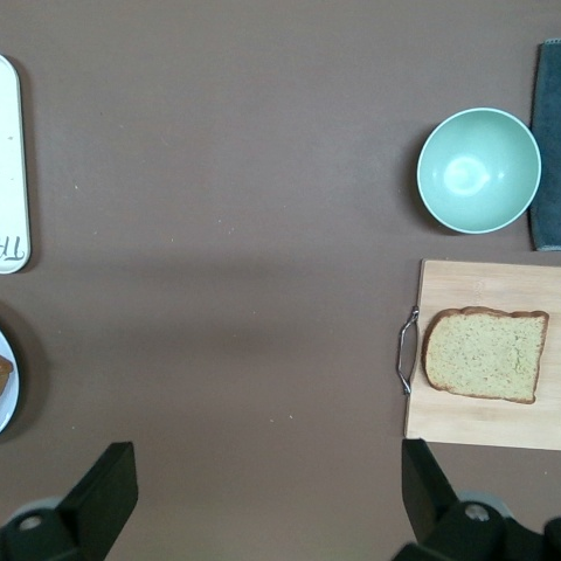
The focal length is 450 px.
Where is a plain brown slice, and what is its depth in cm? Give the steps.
Position in the image: (486, 352)
Opposite edges: (422, 344), (540, 358)
Span in pixels = √((540 - 422)² + (358 - 344)²) = 119 px
Physical span ≈ 14.5 cm
Depth = focal length · physical span / span in pixels = 450 · 14.5 / 119 = 54.8 cm
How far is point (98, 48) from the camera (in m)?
0.532
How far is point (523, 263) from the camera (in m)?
0.556
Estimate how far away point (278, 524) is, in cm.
62.7
